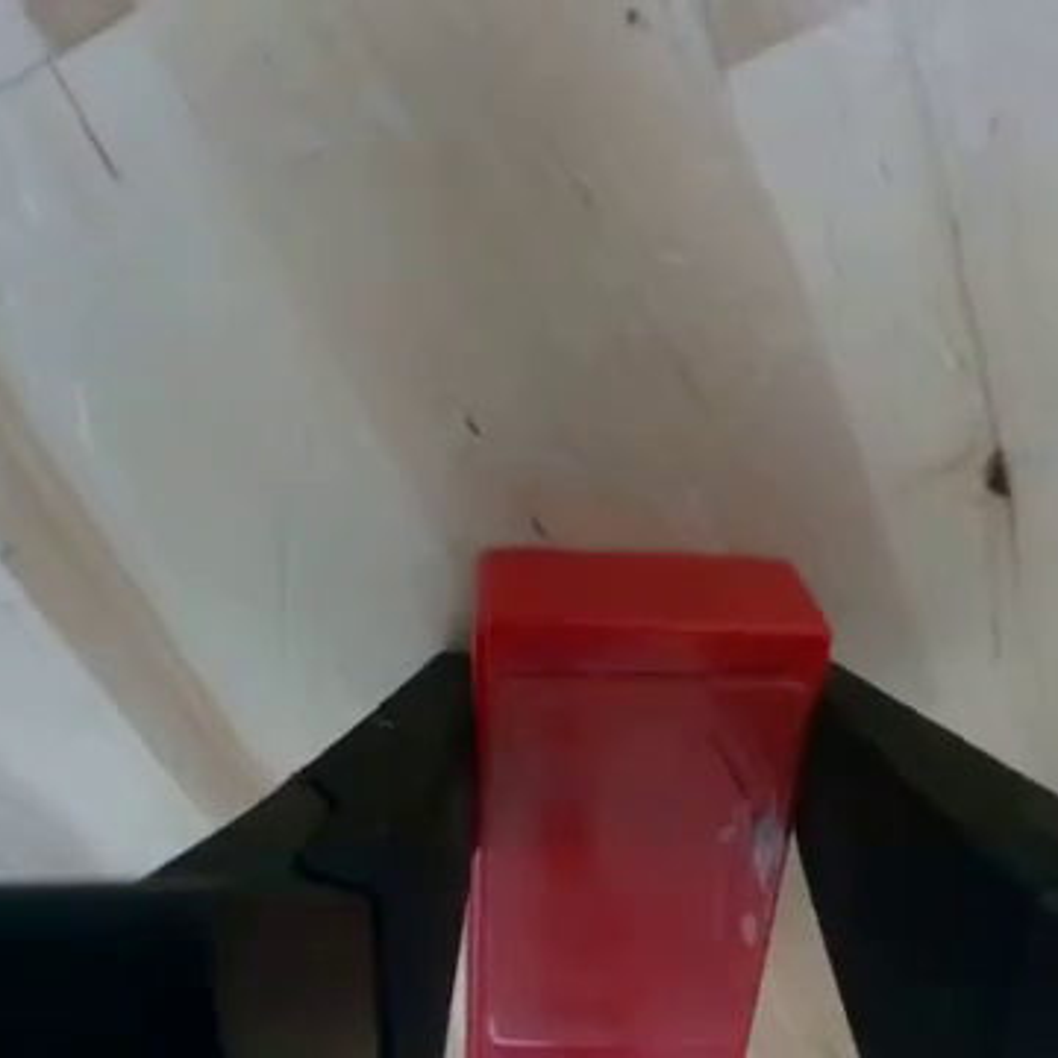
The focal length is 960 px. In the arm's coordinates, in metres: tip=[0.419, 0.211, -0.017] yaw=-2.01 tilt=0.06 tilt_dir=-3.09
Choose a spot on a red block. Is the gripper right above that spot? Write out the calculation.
Red block: pixel (645, 777)
Where the gripper would land: (636, 699)
Offset right in the image ≈ -0.002 m
Offset up in the image ≈ 0.007 m, ignoring height (the point only appears below the landing spot because of the viewpoint)
Image right, in the arm's axes = (cos(yaw), sin(yaw)) = (cos(-2.01), sin(-2.01)) = (-0.425, -0.905)
Image up, in the arm's axes = (-sin(yaw), cos(yaw)) = (0.905, -0.425)
Move = offset right × image right + offset up × image up = -0.002 × (-0.425, -0.905) + 0.007 × (0.905, -0.425) = (0.007, -0.001) m
Target = tip + move = (0.419, 0.211) + (0.007, -0.001) = (0.426, 0.210) m
Distance to move = √(0.007² + (-0.001)²) = 0.007 m
Lined up (within 0.02 m)? 0.007 < 0.02, so yes
